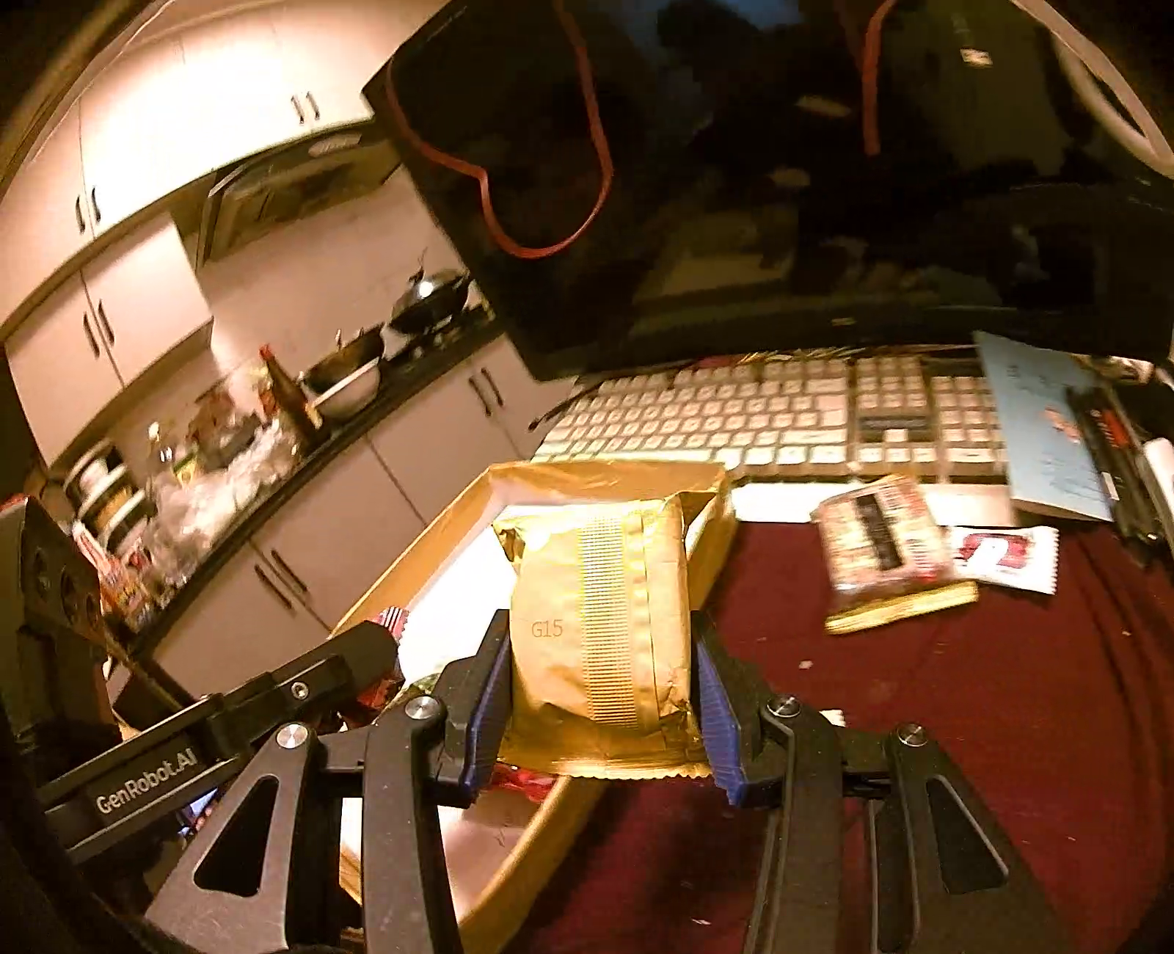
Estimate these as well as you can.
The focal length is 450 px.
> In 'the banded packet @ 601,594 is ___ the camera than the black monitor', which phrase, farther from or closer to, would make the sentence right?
closer to
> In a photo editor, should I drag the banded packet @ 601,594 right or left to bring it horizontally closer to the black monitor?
right
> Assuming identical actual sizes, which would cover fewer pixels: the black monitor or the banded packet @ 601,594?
the black monitor
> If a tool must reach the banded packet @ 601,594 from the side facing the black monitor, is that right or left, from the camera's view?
right
